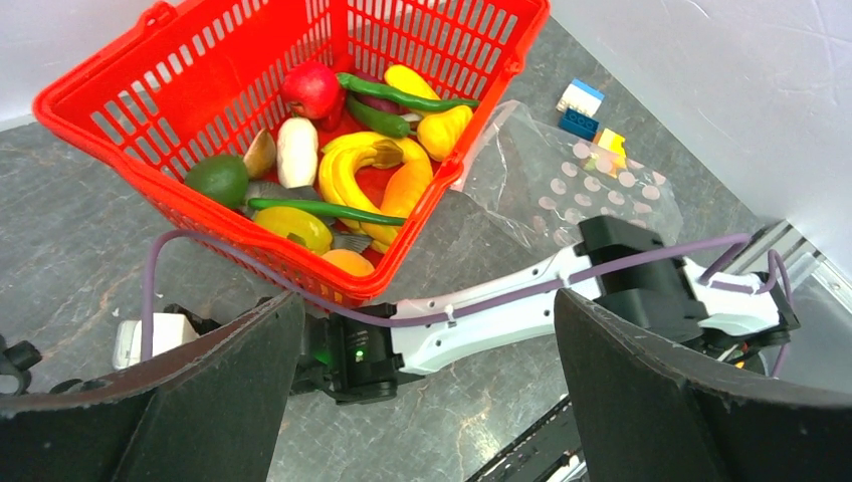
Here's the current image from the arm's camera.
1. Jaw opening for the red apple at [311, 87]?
Around 2.8 inches, I'd say.
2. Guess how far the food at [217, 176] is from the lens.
Roughly 19.5 inches.
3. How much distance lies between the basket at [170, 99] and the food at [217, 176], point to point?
Somewhere around 3.6 inches.
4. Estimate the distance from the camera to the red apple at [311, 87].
23.0 inches.
